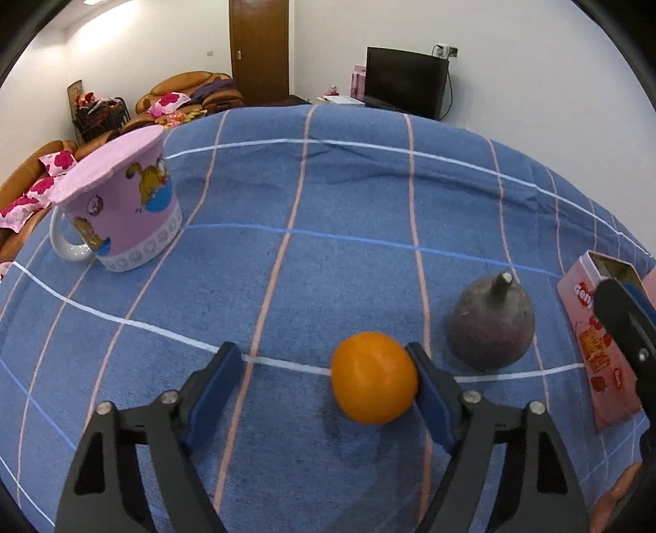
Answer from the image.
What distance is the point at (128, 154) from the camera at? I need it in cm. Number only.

10.2

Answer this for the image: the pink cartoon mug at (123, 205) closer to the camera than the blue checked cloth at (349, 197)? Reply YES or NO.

YES

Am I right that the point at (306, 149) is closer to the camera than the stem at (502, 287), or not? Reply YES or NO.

NO

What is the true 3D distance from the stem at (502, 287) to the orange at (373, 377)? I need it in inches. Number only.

2.7

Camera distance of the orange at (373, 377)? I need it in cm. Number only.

8.7

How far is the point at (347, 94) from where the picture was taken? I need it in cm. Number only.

202.5

